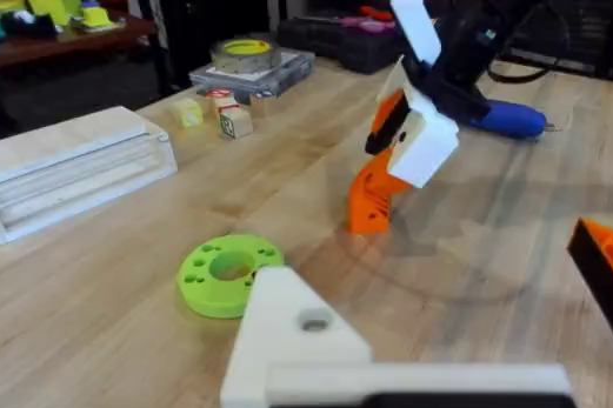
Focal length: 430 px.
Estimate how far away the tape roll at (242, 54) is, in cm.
68.7
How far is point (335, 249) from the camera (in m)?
0.421
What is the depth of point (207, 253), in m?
0.383
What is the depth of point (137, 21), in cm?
141.5
